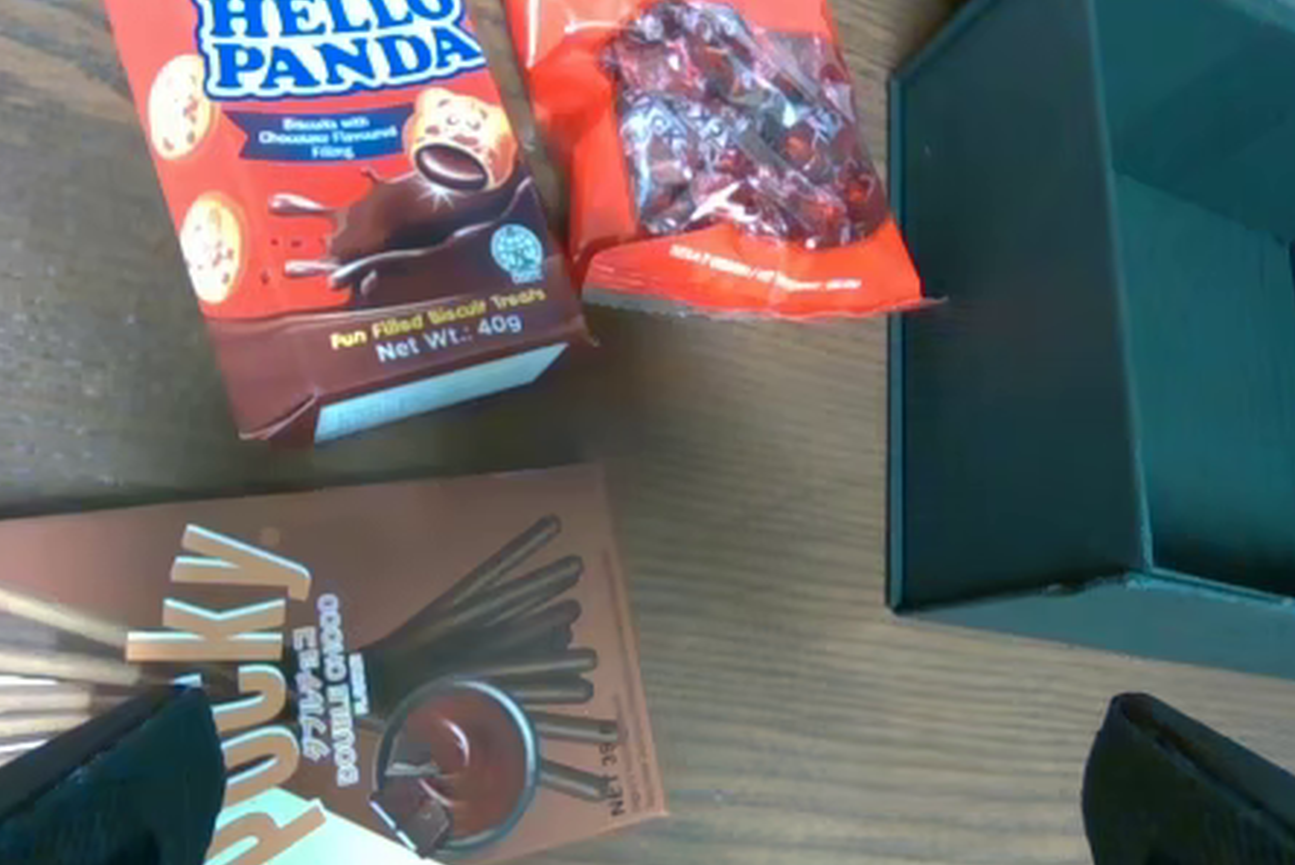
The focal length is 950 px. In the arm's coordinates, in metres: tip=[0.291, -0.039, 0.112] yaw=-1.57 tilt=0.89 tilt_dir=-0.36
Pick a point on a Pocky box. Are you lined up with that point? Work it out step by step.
Pocky box: pixel (266, 650)
Going straight down, the gripper lands at: (432, 746)
Offset right in the image ~ -0.032 m
Offset up in the image ~ 0.016 m
Image right, in the arm's axes = (cos(yaw), sin(yaw)) = (cos(-1.57), sin(-1.57)) = (0.001, -1.000)
Image up, in the arm's axes = (-sin(yaw), cos(yaw)) = (1.000, 0.001)
Move = offset right * image right + offset up * image up = -0.032 * (0.001, -1.000) + 0.016 * (1.000, 0.001) = (0.016, 0.032) m
Target = tip + move = (0.291, -0.039) + (0.016, 0.032) = (0.307, -0.007) m
Length of the move = sqrt(0.016**2 + 0.032**2) = 0.036 m
Lined up (within 0.02 m)? 0.036 >= 0.02, so no
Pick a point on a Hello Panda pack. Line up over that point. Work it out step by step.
Hello Panda pack: pixel (336, 147)
Going straight down, the gripper lands at: (432, 746)
Offset right in the image ~ -0.034 m
Offset up in the image ~ 0.114 m
Image right, in the arm's axes = (cos(yaw), sin(yaw)) = (cos(-1.57), sin(-1.57)) = (0.001, -1.000)
Image up, in the arm's axes = (-sin(yaw), cos(yaw)) = (1.000, 0.001)
Move = offset right * image right + offset up * image up = -0.034 * (0.001, -1.000) + 0.114 * (1.000, 0.001) = (0.114, 0.034) m
Target = tip + move = (0.291, -0.039) + (0.114, 0.034) = (0.405, -0.005) m
Length of the move = sqrt(0.114**2 + 0.034**2) = 0.119 m
Lined up to begin with (within 0.02 m)? 0.119 >= 0.02, so no
